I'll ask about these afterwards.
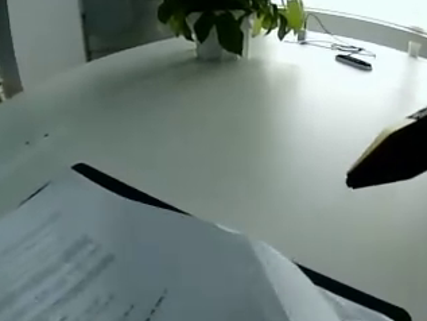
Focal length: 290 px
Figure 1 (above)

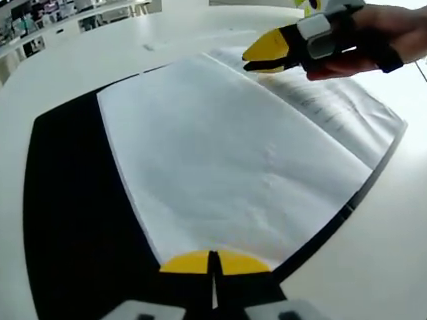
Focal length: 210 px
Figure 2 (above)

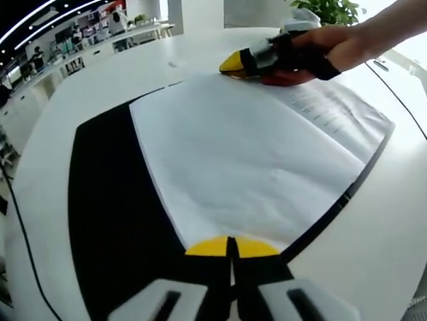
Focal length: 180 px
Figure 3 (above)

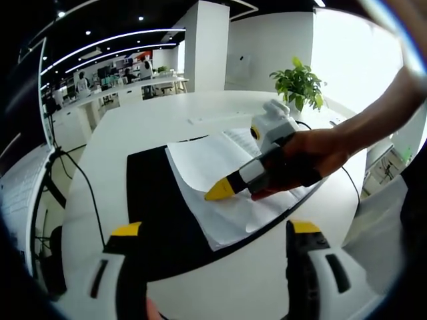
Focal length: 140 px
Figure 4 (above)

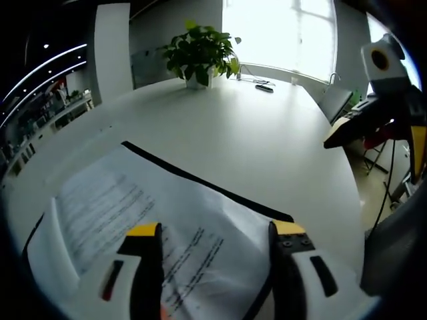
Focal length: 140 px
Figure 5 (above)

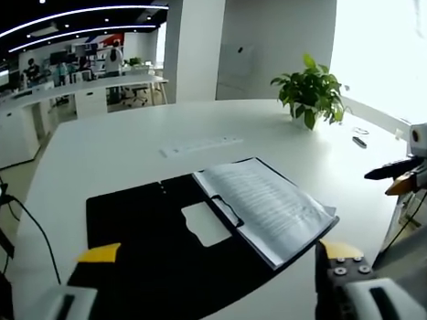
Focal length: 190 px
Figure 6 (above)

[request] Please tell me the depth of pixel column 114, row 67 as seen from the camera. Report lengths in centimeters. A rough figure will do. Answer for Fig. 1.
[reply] The distance from the camera to pixel column 114, row 67 comes out to 75 cm.
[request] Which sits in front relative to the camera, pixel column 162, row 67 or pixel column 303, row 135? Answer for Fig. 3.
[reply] Of pixel column 303, row 135 and pixel column 162, row 67, the one nearer the lens is pixel column 303, row 135.
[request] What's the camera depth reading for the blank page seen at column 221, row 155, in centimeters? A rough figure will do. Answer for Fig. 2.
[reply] The distance from the camera to the blank page seen at column 221, row 155 is 18 cm.
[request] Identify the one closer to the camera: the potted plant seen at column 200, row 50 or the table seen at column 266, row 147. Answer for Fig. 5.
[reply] Of the table seen at column 266, row 147 and the potted plant seen at column 200, row 50, the one nearer the lens is the table.
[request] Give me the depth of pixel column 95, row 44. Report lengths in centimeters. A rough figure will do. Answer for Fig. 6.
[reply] The camera sees pixel column 95, row 44 at a depth of 350 cm.
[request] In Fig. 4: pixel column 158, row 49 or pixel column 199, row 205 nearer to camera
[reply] Comparing how far pixel column 158, row 49 and pixel column 199, row 205 are from the camera, the nearer is pixel column 199, row 205.
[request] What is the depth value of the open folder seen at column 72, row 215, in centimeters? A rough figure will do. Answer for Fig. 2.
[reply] The depth of the open folder seen at column 72, row 215 is 14 cm.
